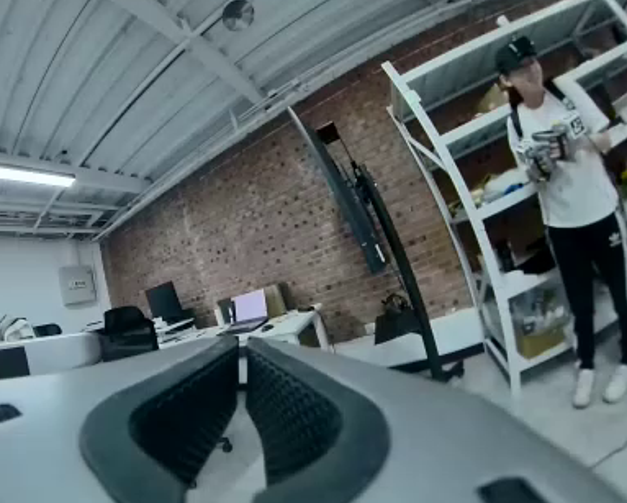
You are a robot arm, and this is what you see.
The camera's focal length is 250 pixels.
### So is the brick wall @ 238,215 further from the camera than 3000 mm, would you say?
No

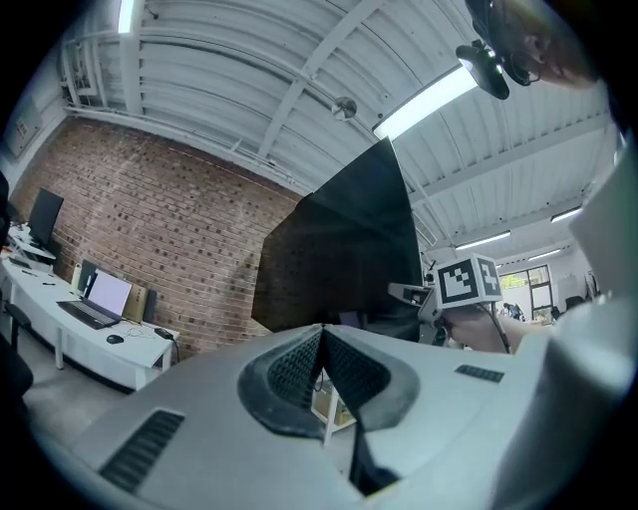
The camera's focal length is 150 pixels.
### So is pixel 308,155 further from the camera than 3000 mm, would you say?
No

